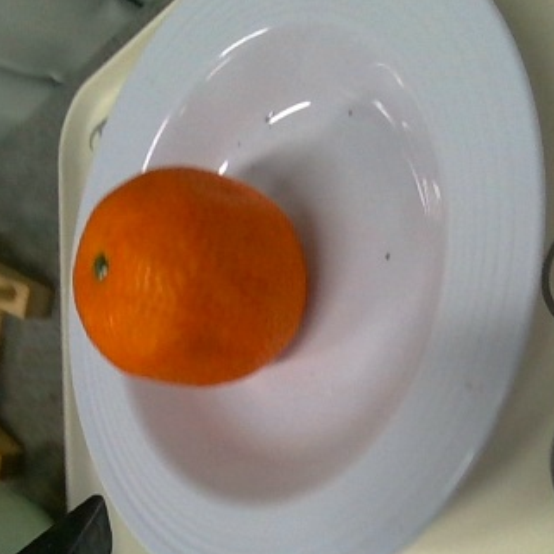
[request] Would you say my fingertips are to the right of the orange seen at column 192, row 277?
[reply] yep
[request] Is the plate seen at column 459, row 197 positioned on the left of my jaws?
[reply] nope
